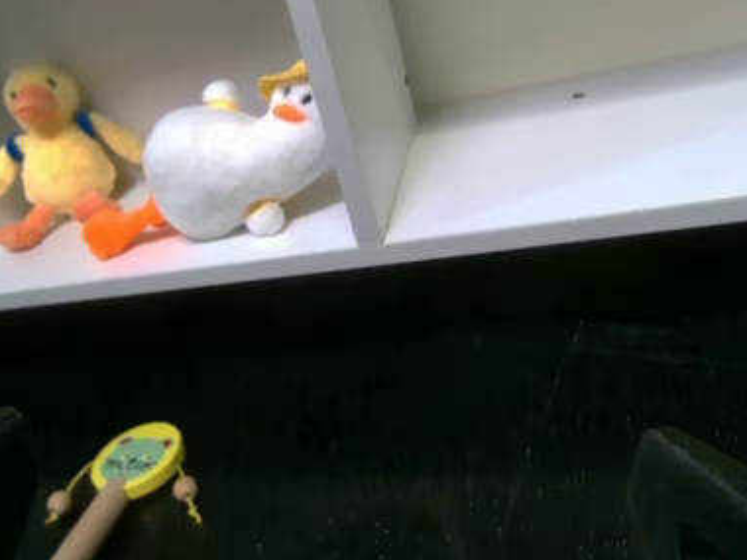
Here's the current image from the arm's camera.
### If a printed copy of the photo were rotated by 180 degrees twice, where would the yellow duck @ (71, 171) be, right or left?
Left

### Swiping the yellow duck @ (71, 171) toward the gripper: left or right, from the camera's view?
Right

